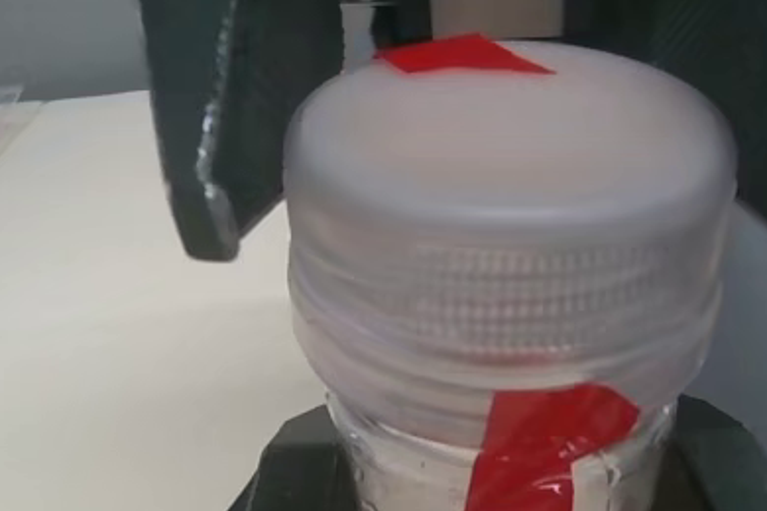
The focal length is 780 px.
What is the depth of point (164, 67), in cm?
6.2
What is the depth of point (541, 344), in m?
0.054
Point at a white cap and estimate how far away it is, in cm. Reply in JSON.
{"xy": [589, 272], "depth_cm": 5.2}
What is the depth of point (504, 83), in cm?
6.4
